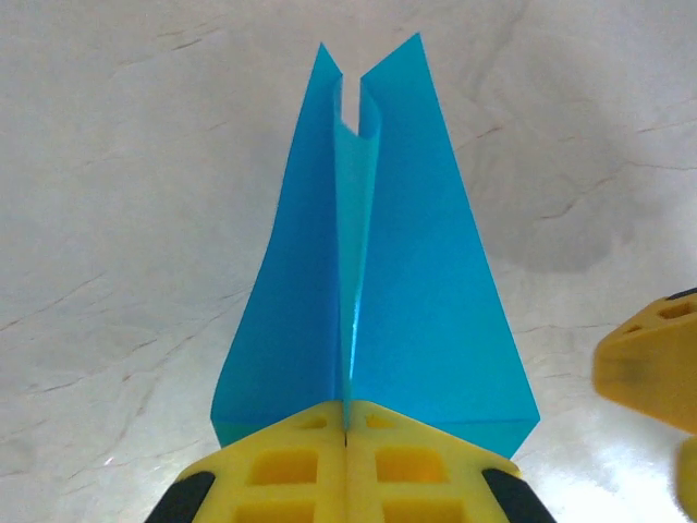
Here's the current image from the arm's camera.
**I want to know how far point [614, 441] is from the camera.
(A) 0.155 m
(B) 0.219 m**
(B) 0.219 m

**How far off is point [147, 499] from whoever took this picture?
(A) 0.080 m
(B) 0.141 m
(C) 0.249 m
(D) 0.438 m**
(B) 0.141 m

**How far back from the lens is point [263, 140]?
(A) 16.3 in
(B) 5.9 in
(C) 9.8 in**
(B) 5.9 in

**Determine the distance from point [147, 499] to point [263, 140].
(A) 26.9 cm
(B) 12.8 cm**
(B) 12.8 cm

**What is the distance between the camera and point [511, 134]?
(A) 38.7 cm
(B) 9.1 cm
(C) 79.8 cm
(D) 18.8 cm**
(D) 18.8 cm

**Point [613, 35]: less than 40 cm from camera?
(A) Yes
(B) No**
(A) Yes

